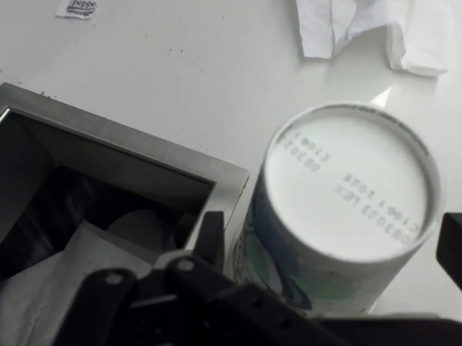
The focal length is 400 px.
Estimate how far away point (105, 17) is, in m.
0.314
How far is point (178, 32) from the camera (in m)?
0.309
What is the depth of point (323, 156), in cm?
13.3
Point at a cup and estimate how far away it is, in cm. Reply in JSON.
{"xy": [350, 180], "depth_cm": 13.0}
